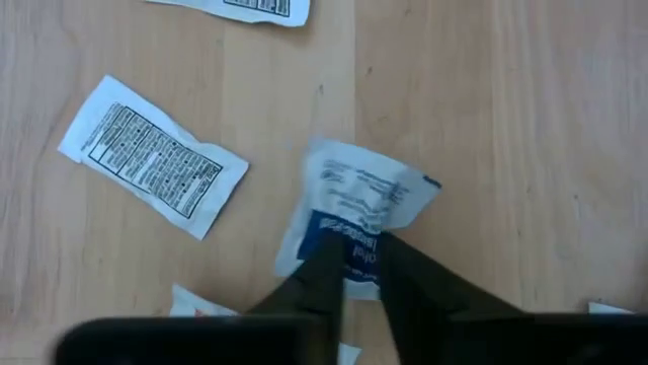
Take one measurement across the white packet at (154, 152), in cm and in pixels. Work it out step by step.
Real span: about 2.3 cm
Edges: (131, 191), (174, 121)
Span in the image = sqrt((174 - 131)^2 + (191 - 121)^2) = 82 px
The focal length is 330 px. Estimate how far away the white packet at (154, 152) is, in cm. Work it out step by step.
Depth = focal length * real span / span in the image = 330 * 2.3 / 82 = 9.3 cm
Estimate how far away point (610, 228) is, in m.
0.097
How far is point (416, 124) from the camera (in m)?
0.094
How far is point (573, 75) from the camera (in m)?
0.096
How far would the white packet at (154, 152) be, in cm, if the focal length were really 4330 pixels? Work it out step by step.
Depth = focal length * real span / span in the image = 4330 * 2.3 / 82 = 121.5 cm
